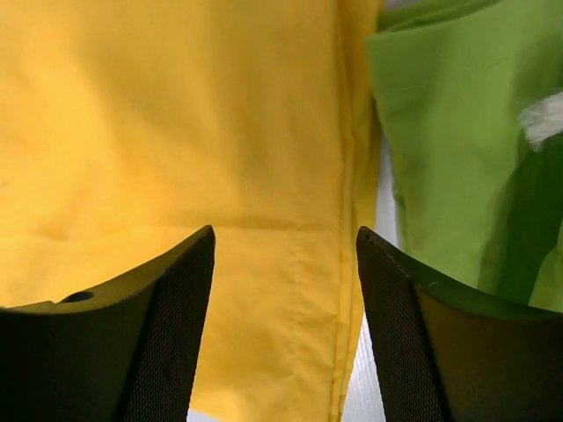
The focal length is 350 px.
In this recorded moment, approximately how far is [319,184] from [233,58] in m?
0.071

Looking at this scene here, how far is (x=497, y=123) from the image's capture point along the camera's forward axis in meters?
0.140

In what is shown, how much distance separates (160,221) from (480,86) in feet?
0.568

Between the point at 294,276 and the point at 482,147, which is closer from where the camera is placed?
the point at 482,147

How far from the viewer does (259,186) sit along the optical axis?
181mm

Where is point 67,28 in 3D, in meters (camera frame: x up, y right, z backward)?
(0.085, -0.102, -0.163)

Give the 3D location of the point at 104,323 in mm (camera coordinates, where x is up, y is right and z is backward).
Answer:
(-22, -34, -66)

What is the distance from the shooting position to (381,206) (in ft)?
0.586

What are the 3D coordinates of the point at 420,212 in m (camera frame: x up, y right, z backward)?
(-0.002, 0.064, -0.161)

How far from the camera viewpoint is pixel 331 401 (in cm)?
22.7

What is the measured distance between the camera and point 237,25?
0.151 m

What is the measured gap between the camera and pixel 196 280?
118 mm

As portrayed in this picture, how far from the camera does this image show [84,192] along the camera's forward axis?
202 millimetres

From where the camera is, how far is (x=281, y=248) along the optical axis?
0.648 feet

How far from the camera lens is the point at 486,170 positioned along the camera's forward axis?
147mm

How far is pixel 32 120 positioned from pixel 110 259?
0.304ft

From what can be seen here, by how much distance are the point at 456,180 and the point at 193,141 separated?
0.413ft

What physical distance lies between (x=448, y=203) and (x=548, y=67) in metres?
0.063

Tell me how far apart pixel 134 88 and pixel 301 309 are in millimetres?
153

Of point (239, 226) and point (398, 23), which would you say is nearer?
point (398, 23)
